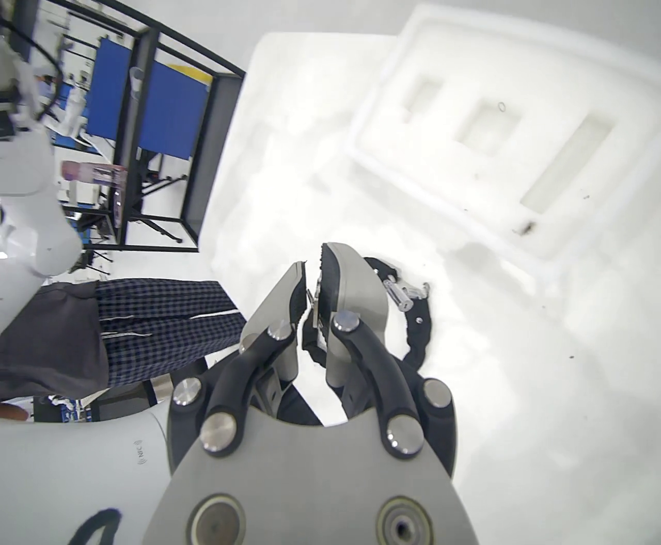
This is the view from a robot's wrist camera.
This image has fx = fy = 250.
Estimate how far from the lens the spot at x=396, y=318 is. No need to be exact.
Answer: 35 cm
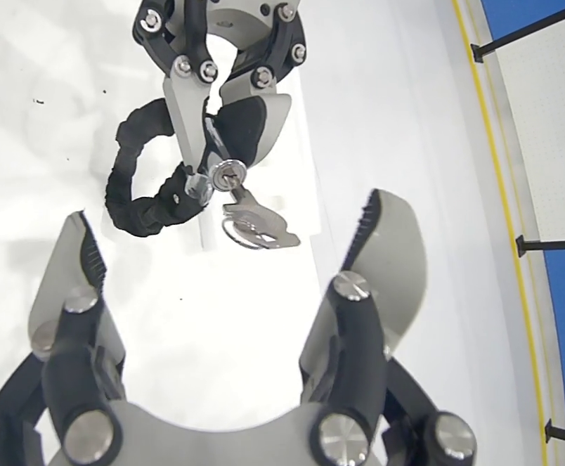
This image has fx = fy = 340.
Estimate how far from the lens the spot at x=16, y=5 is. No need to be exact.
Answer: 34 cm
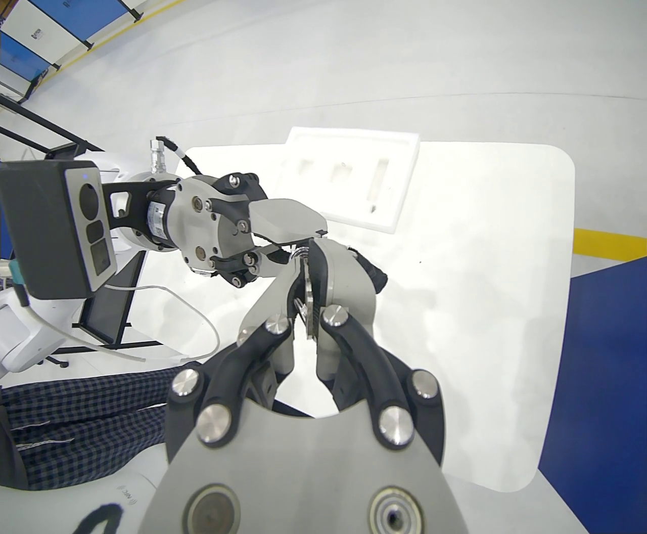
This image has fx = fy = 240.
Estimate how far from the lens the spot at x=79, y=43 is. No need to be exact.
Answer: 283 cm
